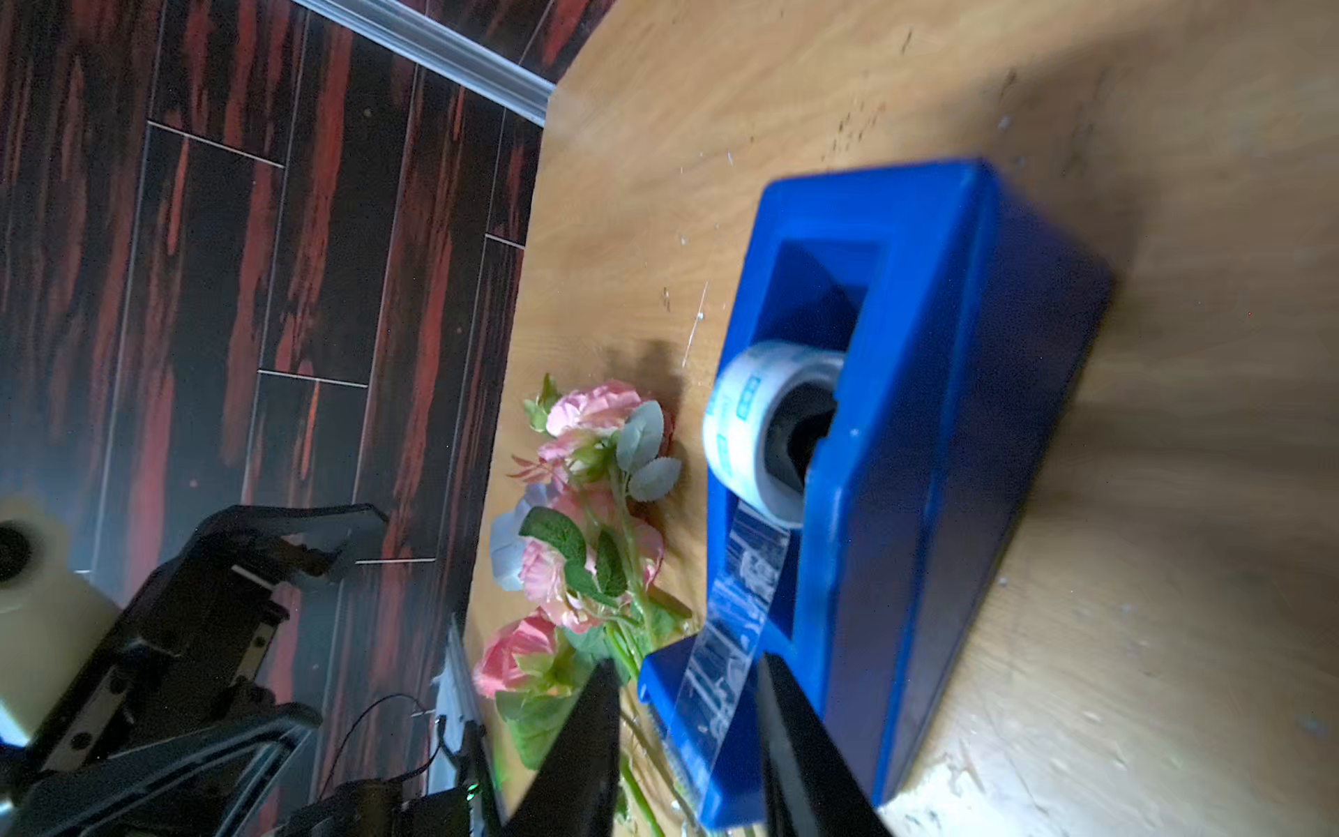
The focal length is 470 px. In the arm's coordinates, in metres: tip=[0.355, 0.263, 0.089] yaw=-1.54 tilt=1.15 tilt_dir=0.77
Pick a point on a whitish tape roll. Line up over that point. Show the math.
Whitish tape roll: at (755, 405)
Going straight down, the gripper lands at: (908, 645)
Gap right in the picture ≈ 0.021 m, after correcting for the viewing angle (in raw pixels, the point is left of the landing spot)
Gap up in the picture ≈ 0.050 m
Picture right, in the arm's axes = (cos(yaw), sin(yaw)) = (cos(-1.54), sin(-1.54)) = (0.031, -1.000)
Picture up, in the arm's axes = (-sin(yaw), cos(yaw)) = (1.000, 0.031)
Move = gap right × picture right + gap up × picture up = 0.021 × (0.031, -1.000) + 0.050 × (1.000, 0.031) = (0.051, -0.019) m
Goal = tip + move = (0.355, 0.263) + (0.051, -0.019) = (0.406, 0.244) m
Distance to move = √(0.051² + (-0.019)²) = 0.054 m
Lined up already (within 0.02 m)? 0.054 ≥ 0.02, so no
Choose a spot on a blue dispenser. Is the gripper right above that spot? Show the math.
Blue dispenser: at (904, 266)
Going straight down, the gripper lands at: (908, 645)
Gap right in the picture ≈ 0.049 m
Gap up in the picture ≈ 0.069 m
Picture right, in the arm's axes = (cos(yaw), sin(yaw)) = (cos(-1.54), sin(-1.54)) = (0.031, -1.000)
Picture up, in the arm's axes = (-sin(yaw), cos(yaw)) = (1.000, 0.031)
Move = gap right × picture right + gap up × picture up = 0.049 × (0.031, -1.000) + 0.069 × (1.000, 0.031) = (0.071, -0.047) m
Goal = tip + move = (0.355, 0.263) + (0.071, -0.047) = (0.426, 0.216) m
Distance to move = √(0.071² + (-0.047)²) = 0.085 m
Lined up (within 0.02 m)? 0.085 ≥ 0.02, so no
